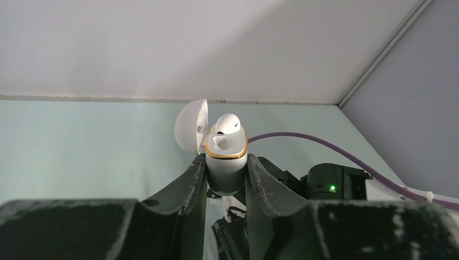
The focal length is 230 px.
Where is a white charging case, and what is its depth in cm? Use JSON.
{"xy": [227, 165], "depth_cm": 11.6}
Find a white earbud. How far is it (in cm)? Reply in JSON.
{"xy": [227, 126], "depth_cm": 13.2}
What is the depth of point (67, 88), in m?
0.57
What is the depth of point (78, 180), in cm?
44.2
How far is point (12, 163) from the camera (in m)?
0.42
